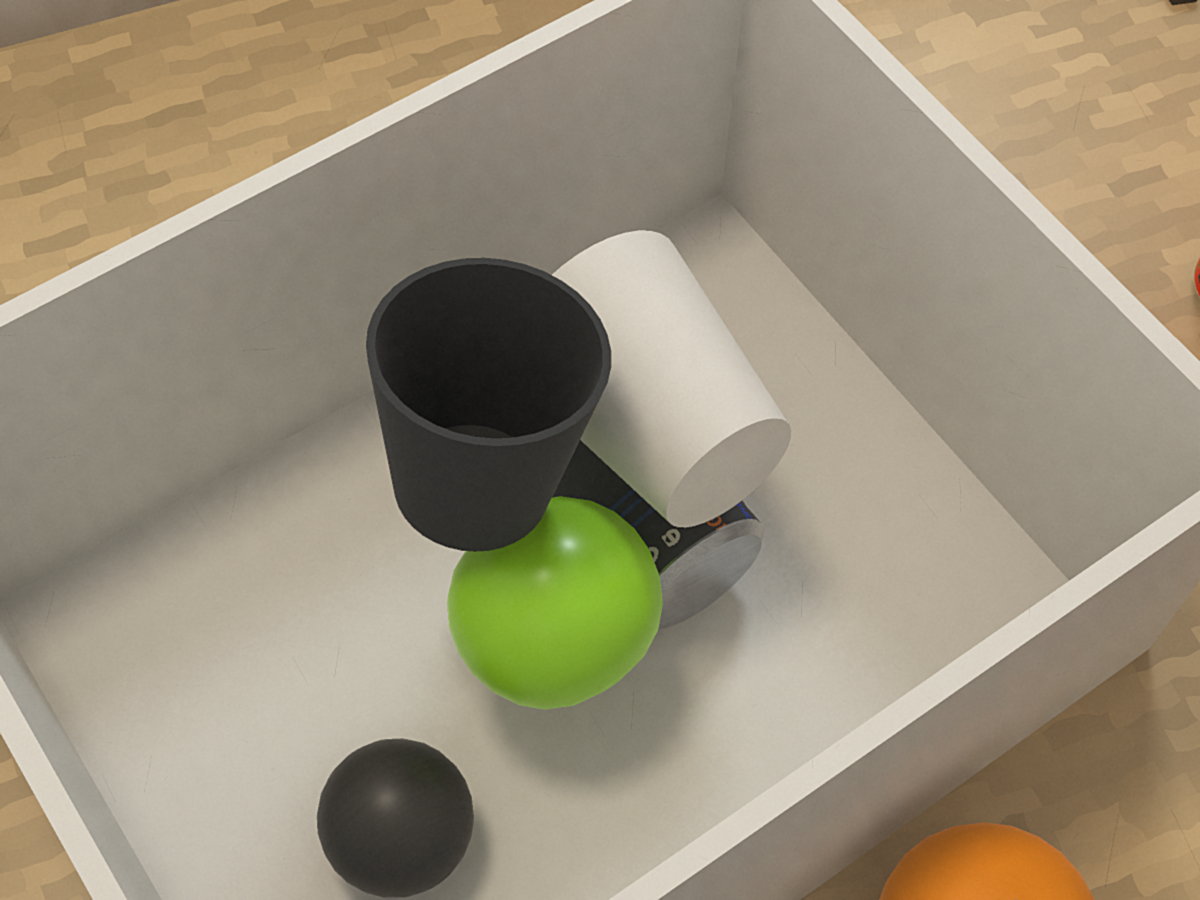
Q1. From where this photo was taken, how far away is the ball at pixel (395, 818)? Use centimeters.
A1. 63.7 centimeters

Q2. Say the depth of the cup at pixel (673, 384). Use centimeters.
A2. 63.0 centimeters

Q3. the depth at pixel (975, 860)? Use centimeters.
A3. 62.1 centimeters

